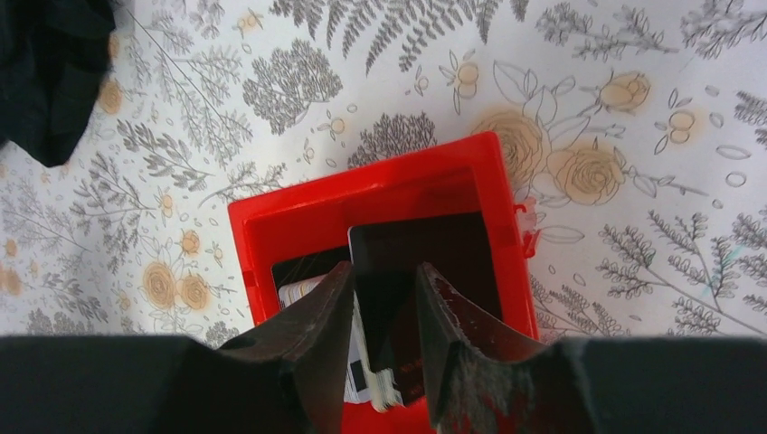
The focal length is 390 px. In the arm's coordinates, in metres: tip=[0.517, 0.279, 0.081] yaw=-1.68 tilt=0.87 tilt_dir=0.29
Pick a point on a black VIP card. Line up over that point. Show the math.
Black VIP card: at (443, 240)
Where the gripper would land: (385, 269)
Gap right in the picture ≈ 0.019 m
Gap up in the picture ≈ 0.011 m
Picture right, in the arm's axes = (cos(yaw), sin(yaw)) = (cos(-1.68), sin(-1.68)) = (-0.109, -0.994)
Picture up, in the arm's axes = (-sin(yaw), cos(yaw)) = (0.994, -0.109)
Move = gap right · picture right + gap up · picture up = 0.019 · (-0.109, -0.994) + 0.011 · (0.994, -0.109) = (0.009, -0.020) m
Goal = tip + move = (0.517, 0.279) + (0.009, -0.020) = (0.526, 0.259) m
Length of the move = √(0.009² + (-0.020)²) = 0.022 m
Already lined up (within 0.02 m)? 0.022 ≥ 0.02, so no
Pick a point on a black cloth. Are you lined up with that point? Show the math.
Black cloth: at (54, 31)
Where the gripper would land: (385, 269)
Gap right in the picture ≈ -0.286 m
Gap up in the picture ≈ 0.146 m
Picture right, in the arm's axes = (cos(yaw), sin(yaw)) = (cos(-1.68), sin(-1.68)) = (-0.109, -0.994)
Picture up, in the arm's axes = (-sin(yaw), cos(yaw)) = (0.994, -0.109)
Move = gap right · picture right + gap up · picture up = -0.286 · (-0.109, -0.994) + 0.146 · (0.994, -0.109) = (0.176, 0.268) m
Goal = tip + move = (0.517, 0.279) + (0.176, 0.268) = (0.693, 0.547) m
Length of the move = √(0.176² + 0.268²) = 0.321 m
Lined up (within 0.02 m)? 0.321 ≥ 0.02, so no
